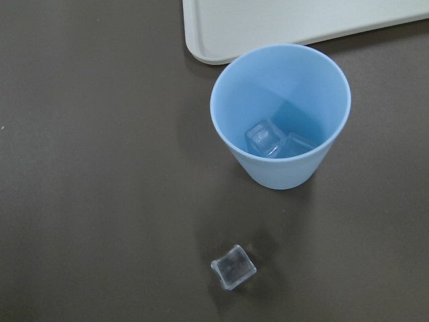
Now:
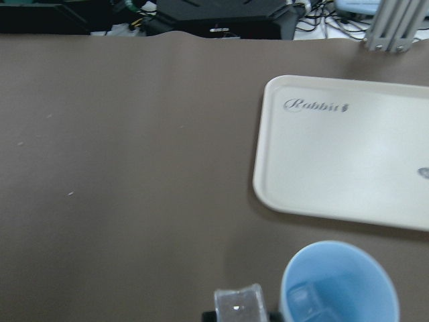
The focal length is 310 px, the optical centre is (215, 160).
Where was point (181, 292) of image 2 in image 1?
[139, 179]
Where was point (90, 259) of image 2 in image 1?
[39, 183]
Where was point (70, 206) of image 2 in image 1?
[4, 141]
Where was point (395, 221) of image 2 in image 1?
[353, 27]
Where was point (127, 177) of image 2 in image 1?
[53, 92]
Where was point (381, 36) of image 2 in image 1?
out of view
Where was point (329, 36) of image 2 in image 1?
out of view
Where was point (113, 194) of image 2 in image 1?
[44, 114]
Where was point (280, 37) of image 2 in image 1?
out of view
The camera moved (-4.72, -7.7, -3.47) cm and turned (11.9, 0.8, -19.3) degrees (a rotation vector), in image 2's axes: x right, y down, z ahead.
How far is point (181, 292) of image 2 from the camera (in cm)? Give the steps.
Match in image 1: (139, 179)
Lens distortion: small
Without the rotation = (139, 179) rotated by (-11.9, -0.8, 19.3) degrees = (119, 216)
Parallax in y = 216 − 292 = -76 px
Pixels from centre = 216 − 160 = 56 px
Depth = (focal length × move down − pixels from centre × move ahead) / parallax = (310 × (-7.7) − 56 × (-3.47)) / (-76) = (-2387 − (-194.32)) / (-76) = -2192.68 / (-76) = 28.9 cm
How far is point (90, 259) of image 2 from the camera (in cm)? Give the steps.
Match in image 1: (39, 183)
Lens distortion: small
Without the rotation = (39, 183) rotated by (-11.9, -0.8, 19.3) degrees = (22, 186)
Parallax in y = 186 − 259 = -73 px
Pixels from centre = 186 − 160 = 26 px
Depth = (focal length × move down − pixels from centre × move ahead) / parallax = (310 × (-7.7) − 26 × (-3.47)) / (-73) = (-2387 − (-90.22)) / (-73) = -2296.78 / (-73) = 31.5 cm
